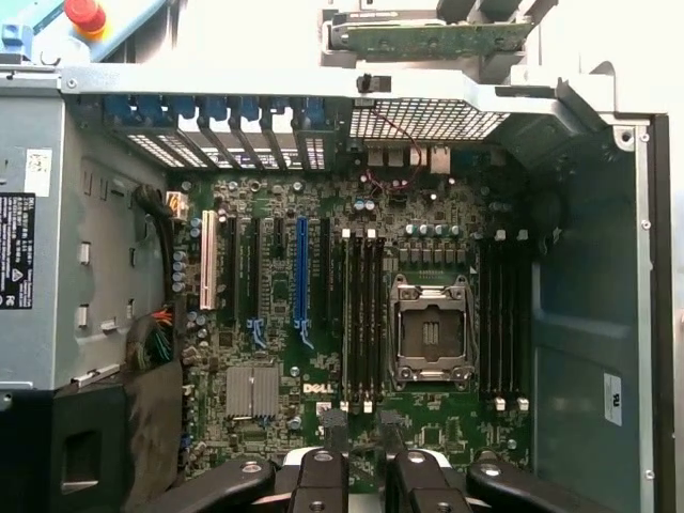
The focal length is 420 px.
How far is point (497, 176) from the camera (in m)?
0.391
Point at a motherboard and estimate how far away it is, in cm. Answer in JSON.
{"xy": [359, 293], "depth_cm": 38.1}
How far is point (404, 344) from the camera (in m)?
0.379
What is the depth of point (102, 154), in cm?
27.6
